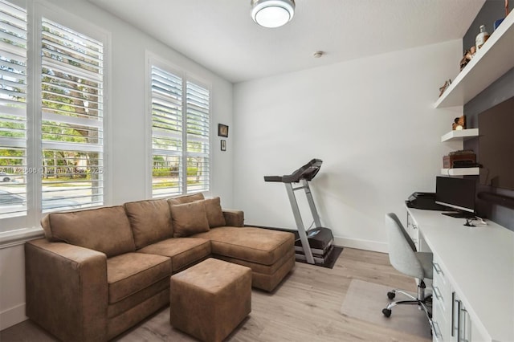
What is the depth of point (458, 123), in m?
2.807
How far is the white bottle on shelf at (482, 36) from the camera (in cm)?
182.9
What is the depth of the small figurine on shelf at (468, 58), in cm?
217.0
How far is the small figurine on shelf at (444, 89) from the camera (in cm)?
301.4
